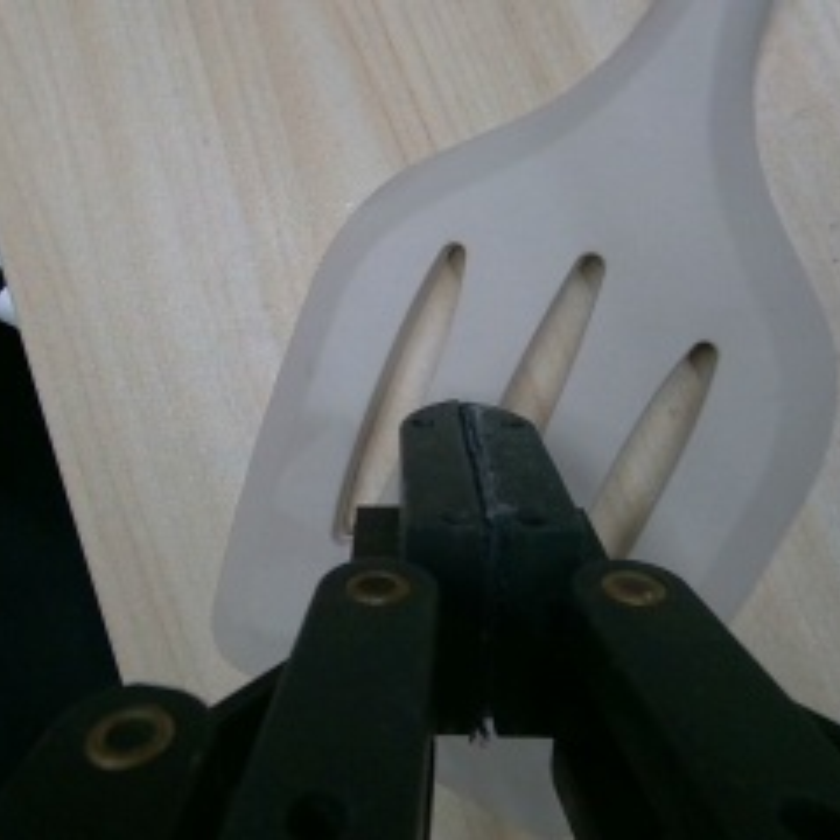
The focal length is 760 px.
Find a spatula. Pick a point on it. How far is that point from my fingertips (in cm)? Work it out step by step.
Where the fingertips would meet: at (454, 463), depth ≈ 11.2 cm
Spatula: at (561, 278), depth ≈ 11.5 cm
Ahead = object depth − fingertip depth = 11.5 − 11.2 = 0.3 cm
Right of the fingertips ≈ 1.6 cm
Down from the fingertips ≈ -2.8 cm
Straight-line distance = √(ahead² + right² + down²) = √(0.3² + 1.6² + (-2.8)²) = 3.2 cm
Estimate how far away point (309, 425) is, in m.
0.12
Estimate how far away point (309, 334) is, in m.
0.12
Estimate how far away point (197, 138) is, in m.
0.13
